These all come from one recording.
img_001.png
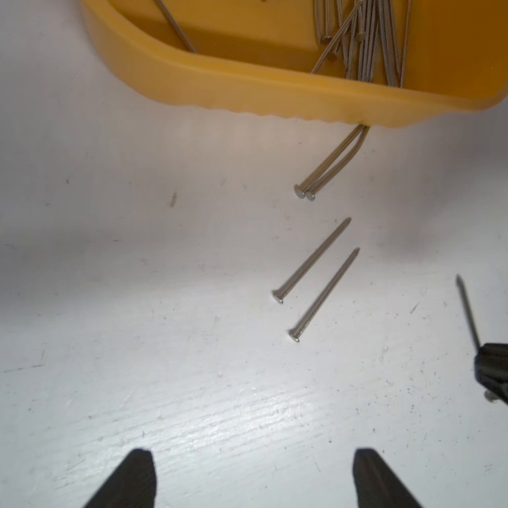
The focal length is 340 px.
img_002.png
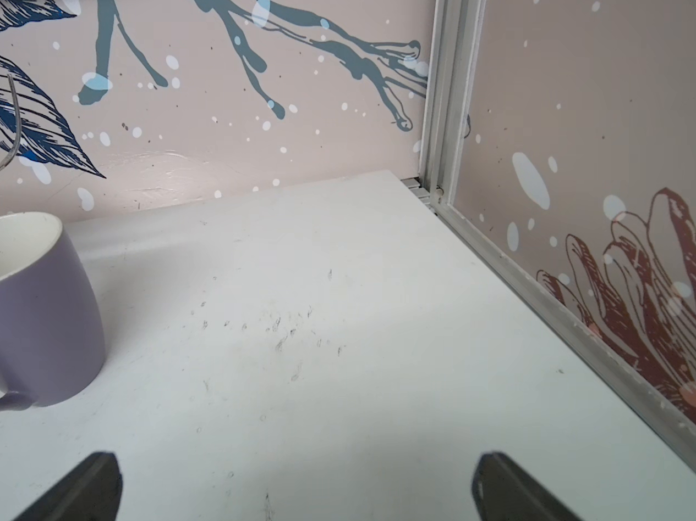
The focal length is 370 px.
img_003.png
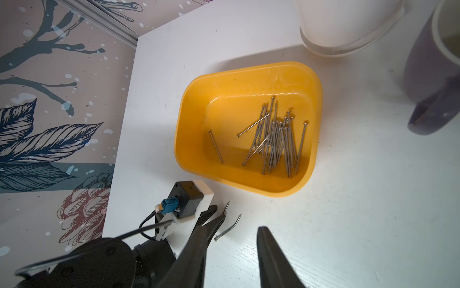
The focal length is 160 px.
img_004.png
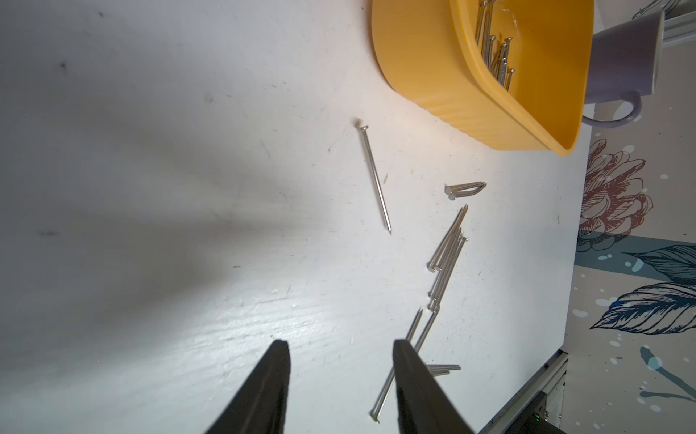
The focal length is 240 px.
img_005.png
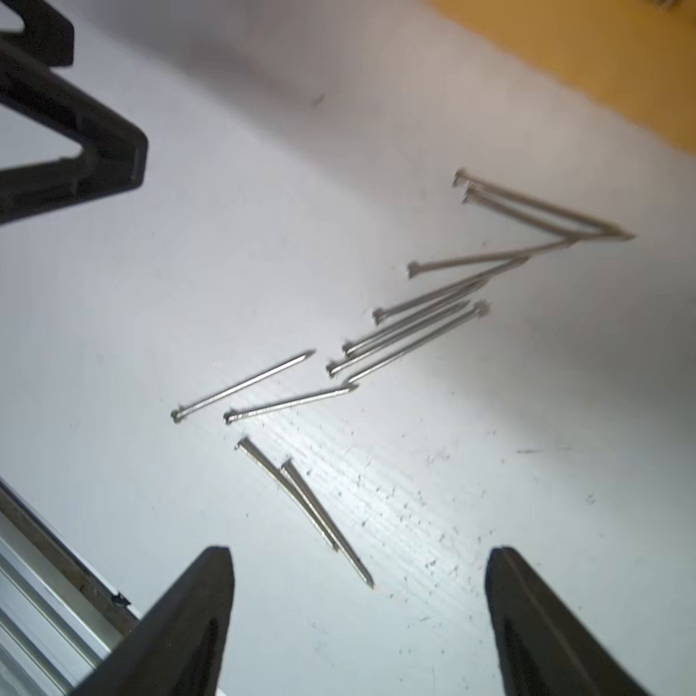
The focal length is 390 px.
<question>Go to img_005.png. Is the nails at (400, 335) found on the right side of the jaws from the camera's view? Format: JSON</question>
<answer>{"result": true}</answer>
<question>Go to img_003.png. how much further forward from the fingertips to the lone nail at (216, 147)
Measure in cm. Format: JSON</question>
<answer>{"result_cm": 22.8}</answer>
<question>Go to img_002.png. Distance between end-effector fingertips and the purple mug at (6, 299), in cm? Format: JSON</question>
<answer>{"result_cm": 19.1}</answer>
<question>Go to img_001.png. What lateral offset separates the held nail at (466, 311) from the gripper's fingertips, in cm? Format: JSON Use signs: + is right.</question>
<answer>{"right_cm": 17.0}</answer>
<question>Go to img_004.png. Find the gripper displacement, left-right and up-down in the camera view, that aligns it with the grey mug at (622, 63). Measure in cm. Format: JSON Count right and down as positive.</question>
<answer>{"right_cm": 31.5, "down_cm": -10.4}</answer>
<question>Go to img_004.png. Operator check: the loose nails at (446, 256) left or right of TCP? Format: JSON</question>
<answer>{"result": "right"}</answer>
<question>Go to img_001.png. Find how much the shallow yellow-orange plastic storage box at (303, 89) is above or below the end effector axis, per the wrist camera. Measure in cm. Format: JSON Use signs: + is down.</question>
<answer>{"down_cm": -8.7}</answer>
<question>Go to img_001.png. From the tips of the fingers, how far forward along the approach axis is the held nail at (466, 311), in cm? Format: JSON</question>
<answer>{"result_cm": 17.1}</answer>
